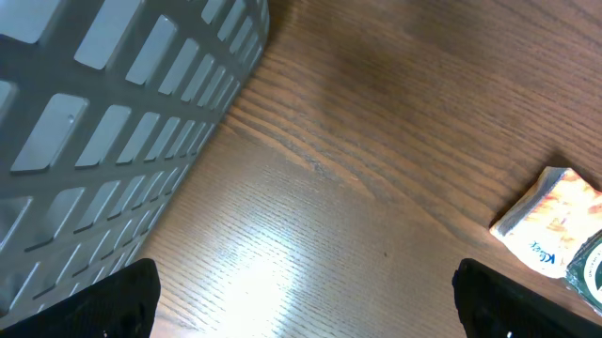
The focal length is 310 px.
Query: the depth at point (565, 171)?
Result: 23.1 cm
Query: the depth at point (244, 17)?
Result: 18.7 cm
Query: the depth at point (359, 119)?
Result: 27.0 cm
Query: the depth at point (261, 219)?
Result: 27.9 cm
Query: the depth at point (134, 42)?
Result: 11.0 cm
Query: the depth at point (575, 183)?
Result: 23.0 cm
